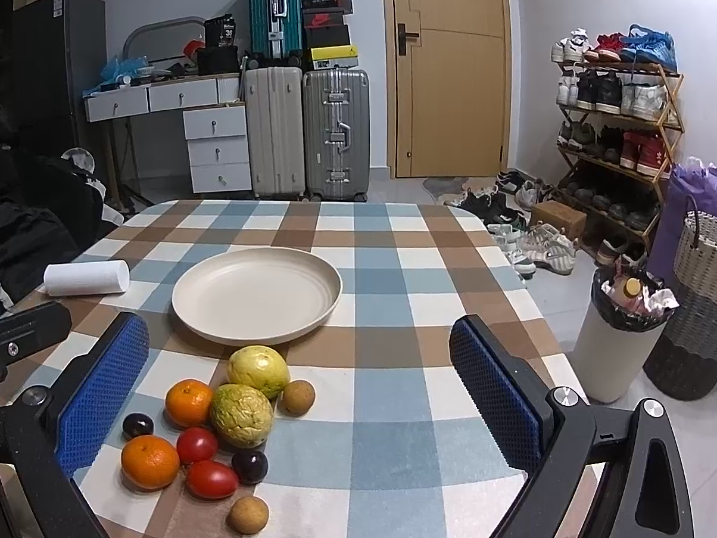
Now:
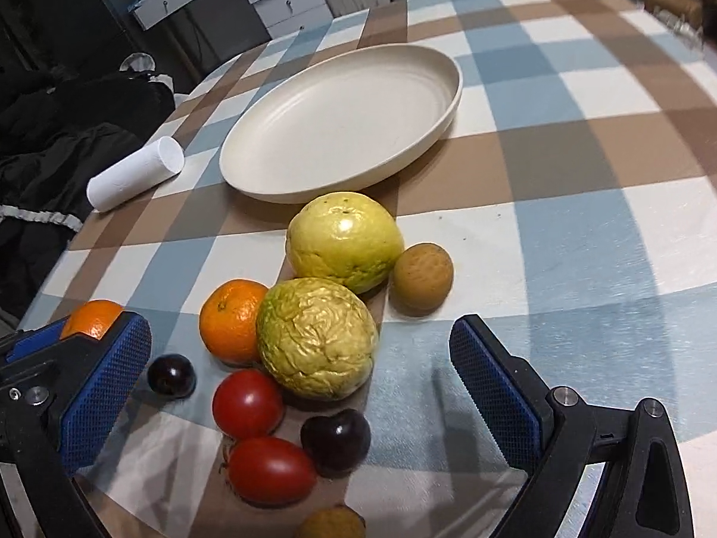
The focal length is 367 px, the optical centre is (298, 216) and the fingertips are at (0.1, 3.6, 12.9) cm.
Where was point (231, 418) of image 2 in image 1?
[189, 450]
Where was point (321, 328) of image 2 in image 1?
[252, 406]
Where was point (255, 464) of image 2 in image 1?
[204, 473]
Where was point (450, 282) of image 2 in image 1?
[312, 401]
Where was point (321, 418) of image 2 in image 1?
[243, 453]
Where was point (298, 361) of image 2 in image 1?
[239, 420]
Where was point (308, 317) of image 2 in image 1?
[246, 400]
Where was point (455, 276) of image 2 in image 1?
[315, 399]
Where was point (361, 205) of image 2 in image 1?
[273, 355]
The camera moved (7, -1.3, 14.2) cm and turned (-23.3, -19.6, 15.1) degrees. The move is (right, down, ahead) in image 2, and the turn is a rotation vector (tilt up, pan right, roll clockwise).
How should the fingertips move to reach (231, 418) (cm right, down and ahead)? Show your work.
Same point in image 1: (189, 450)
Lens distortion: too large to triangulate
Depth by eye ≈ 13.4 cm
Right of the camera ≈ -2.8 cm
Down from the camera ≈ 8.4 cm
Offset = (right, down, depth) - fingertips = (-2.8, 8.4, 13.4) - (0.1, 3.6, 12.9) = (-2.9, 4.8, 0.5) cm
Between the fingers? no
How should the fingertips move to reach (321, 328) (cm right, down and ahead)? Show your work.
Same point in image 1: (252, 406)
Lens distortion: too large to triangulate
Depth by eye ≈ 12.5 cm
Right of the camera = (x - centre x) × depth / focal length = (321 - 298) × 12.5 / 367 = 0.8 cm
Down from the camera = (y - centre y) × depth / focal length = (328 - 216) × 12.5 / 367 = 3.8 cm
Offset = (right, down, depth) - fingertips = (0.8, 3.8, 12.5) - (0.1, 3.6, 12.9) = (0.7, 0.2, -0.4) cm
Between the fingers? yes
